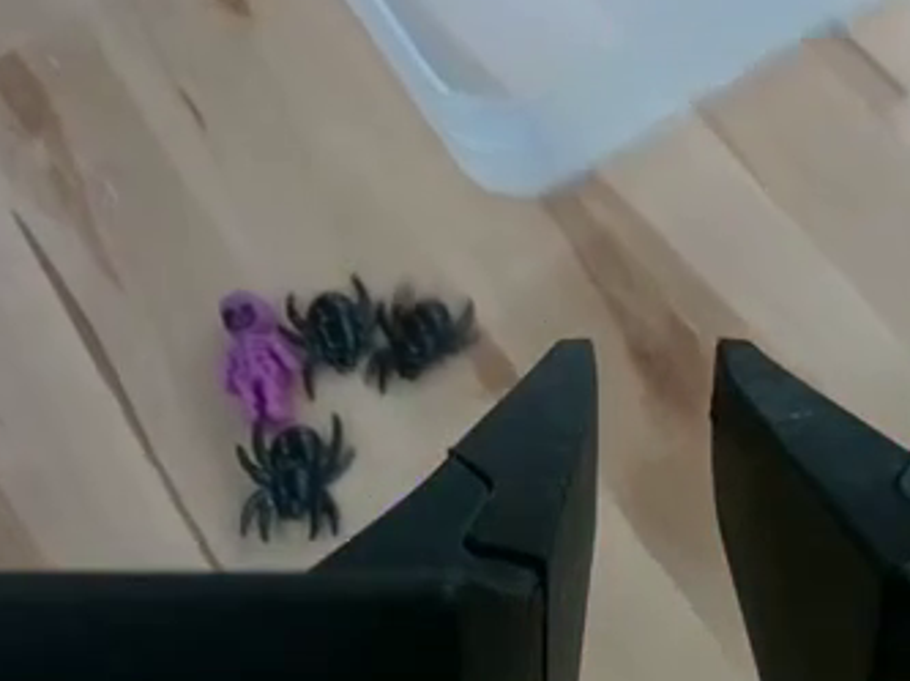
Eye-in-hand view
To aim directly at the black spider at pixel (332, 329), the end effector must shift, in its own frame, down.
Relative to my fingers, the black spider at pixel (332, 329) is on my left.
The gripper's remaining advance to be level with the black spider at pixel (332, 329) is 11.5 cm.
